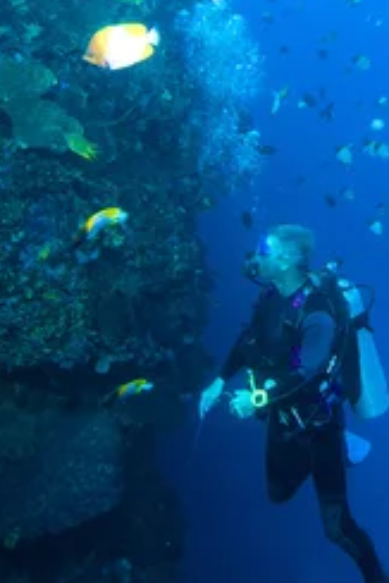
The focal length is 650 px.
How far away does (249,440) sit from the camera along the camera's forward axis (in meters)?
21.6

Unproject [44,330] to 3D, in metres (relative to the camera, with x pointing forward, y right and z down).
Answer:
(7.42, -1.51, 0.33)

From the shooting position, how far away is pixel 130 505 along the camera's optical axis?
388 inches

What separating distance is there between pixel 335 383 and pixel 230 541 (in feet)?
54.3

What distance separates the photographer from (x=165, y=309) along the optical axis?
9.21 m

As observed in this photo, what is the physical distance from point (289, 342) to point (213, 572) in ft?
53.7

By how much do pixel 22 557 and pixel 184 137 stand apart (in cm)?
572

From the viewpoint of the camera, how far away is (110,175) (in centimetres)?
877

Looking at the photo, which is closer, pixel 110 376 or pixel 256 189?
pixel 110 376

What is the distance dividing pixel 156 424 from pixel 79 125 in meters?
4.44

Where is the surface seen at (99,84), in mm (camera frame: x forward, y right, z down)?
(8557, -1260, -2740)

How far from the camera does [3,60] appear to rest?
735cm

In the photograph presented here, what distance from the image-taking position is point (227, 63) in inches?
542

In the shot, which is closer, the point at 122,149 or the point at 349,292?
the point at 349,292

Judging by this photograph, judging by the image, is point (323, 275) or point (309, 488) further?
point (309, 488)

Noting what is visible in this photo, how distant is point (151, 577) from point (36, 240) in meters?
5.35

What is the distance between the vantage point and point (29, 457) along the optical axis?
7.59 m

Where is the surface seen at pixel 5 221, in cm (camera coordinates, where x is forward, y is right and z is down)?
(724, -193, -80)

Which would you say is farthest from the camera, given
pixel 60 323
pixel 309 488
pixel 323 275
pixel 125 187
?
pixel 309 488

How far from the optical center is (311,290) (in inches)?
222

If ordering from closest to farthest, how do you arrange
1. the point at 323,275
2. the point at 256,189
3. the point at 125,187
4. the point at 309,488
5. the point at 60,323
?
1. the point at 323,275
2. the point at 60,323
3. the point at 125,187
4. the point at 309,488
5. the point at 256,189

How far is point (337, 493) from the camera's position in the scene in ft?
19.6

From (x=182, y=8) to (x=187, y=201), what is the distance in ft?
11.4
